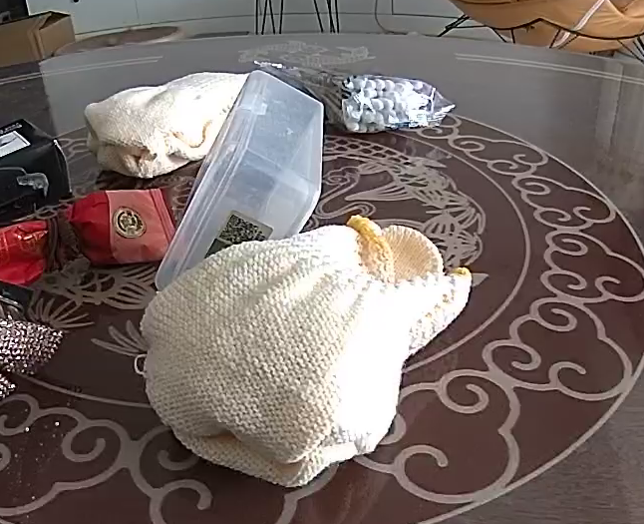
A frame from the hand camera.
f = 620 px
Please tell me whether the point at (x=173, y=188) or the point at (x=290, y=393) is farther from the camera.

the point at (x=173, y=188)

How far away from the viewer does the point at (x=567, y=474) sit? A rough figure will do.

around 155 millimeters

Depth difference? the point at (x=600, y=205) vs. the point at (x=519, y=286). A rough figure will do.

around 57 millimeters

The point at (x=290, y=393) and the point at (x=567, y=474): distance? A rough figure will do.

around 84 millimeters

